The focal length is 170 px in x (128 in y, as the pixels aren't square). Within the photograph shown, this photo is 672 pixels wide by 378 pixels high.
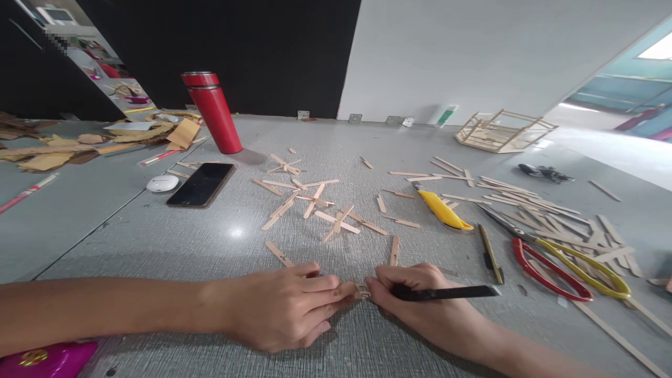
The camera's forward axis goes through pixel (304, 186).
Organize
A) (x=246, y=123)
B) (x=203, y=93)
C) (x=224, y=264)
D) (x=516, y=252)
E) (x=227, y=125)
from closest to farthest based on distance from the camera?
(x=224, y=264) → (x=516, y=252) → (x=203, y=93) → (x=227, y=125) → (x=246, y=123)

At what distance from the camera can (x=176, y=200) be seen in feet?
1.08

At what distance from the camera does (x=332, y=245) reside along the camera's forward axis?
27.1 cm

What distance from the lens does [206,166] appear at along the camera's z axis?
0.40 m

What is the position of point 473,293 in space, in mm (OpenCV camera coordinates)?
(138, 116, 139)

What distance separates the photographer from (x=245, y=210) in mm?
322

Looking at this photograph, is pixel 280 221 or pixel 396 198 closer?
pixel 280 221

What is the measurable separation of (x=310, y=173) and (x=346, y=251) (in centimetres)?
24.0

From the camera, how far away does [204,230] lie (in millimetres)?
286

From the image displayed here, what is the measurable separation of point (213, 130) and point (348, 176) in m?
0.36

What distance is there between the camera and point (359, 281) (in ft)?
0.76

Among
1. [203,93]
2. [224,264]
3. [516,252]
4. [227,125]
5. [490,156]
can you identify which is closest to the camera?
[224,264]

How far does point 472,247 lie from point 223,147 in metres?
0.60

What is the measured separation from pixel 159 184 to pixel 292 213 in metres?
0.28

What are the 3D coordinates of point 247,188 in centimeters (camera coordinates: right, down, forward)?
(-12.6, 0.3, 37.2)

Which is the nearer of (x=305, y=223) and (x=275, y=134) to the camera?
(x=305, y=223)

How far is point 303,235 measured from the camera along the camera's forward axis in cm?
28.4

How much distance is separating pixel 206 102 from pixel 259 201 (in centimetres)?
30.3

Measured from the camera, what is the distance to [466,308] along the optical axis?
0.16m

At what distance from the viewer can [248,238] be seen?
0.906 feet

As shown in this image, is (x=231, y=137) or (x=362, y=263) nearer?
(x=362, y=263)

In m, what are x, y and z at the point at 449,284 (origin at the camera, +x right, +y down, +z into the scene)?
(0.143, 0.128, 0.169)

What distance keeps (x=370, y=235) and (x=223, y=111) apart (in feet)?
1.53
